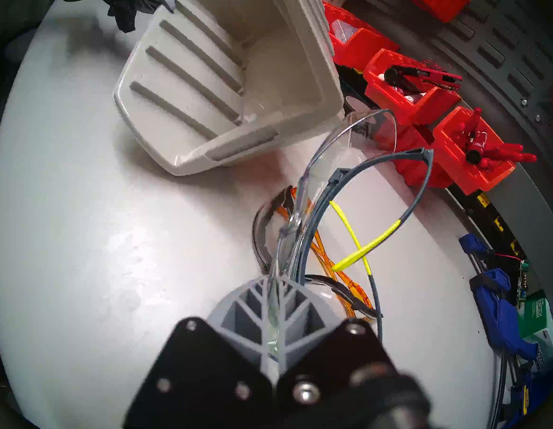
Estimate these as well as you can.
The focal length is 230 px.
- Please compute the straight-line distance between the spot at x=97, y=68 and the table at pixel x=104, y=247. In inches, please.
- 10.3 in
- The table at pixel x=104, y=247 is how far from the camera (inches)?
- 5.8 in
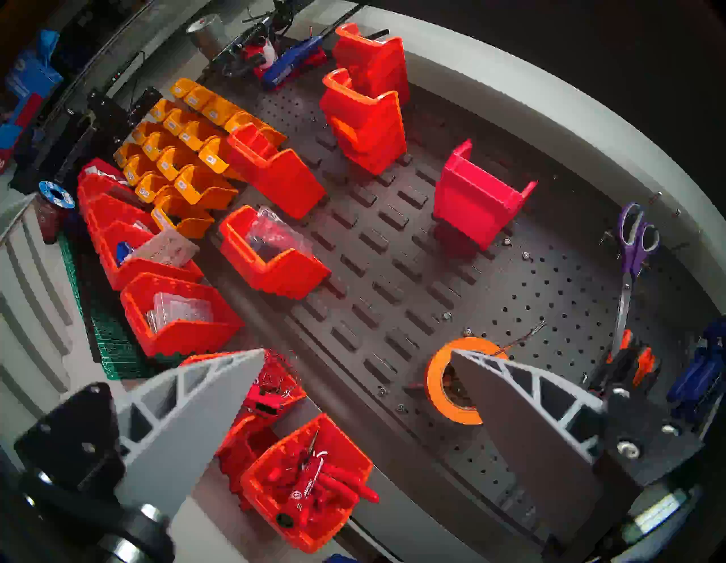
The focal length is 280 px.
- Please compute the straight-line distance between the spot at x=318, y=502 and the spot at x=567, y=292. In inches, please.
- 17.1 in
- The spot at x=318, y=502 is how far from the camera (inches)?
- 10.3 in
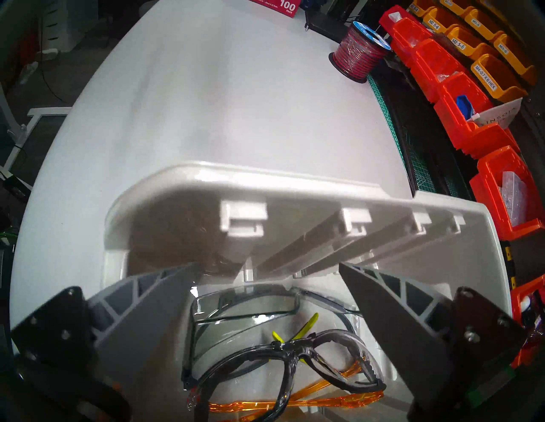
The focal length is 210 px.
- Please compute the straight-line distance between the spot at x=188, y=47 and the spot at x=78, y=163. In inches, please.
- 8.9 in
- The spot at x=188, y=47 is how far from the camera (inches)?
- 10.3 in
